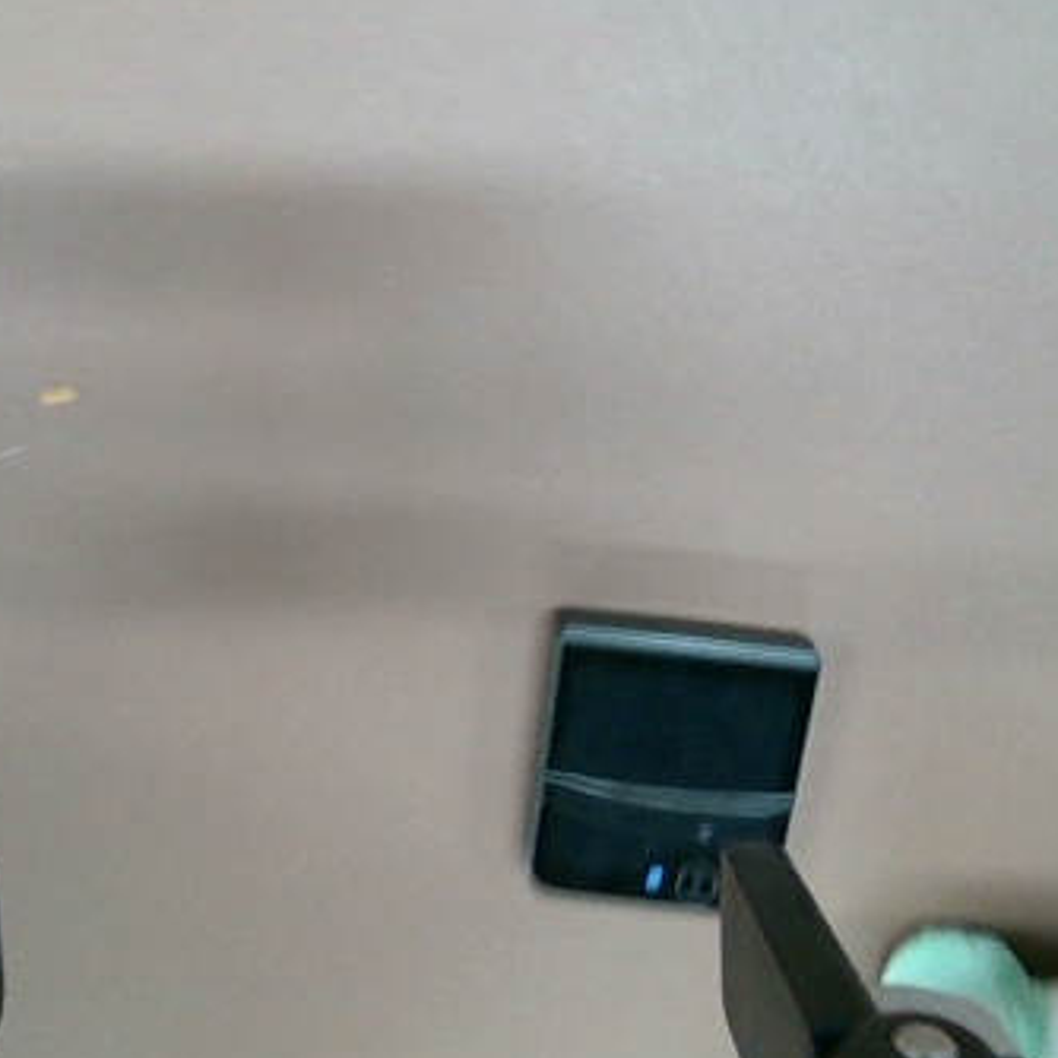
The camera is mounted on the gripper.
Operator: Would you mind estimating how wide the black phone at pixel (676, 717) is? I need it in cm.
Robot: It measures about 7.1 cm.
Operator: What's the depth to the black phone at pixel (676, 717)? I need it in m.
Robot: Estimated at 0.336 m.
